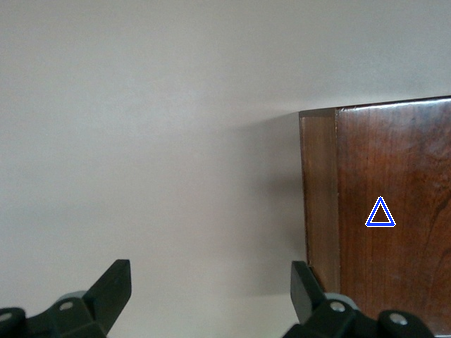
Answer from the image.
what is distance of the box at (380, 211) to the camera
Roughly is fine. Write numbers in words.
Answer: Thirty-seven centimetres
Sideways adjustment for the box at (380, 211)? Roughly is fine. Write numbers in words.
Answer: Right: twenty-two centimetres
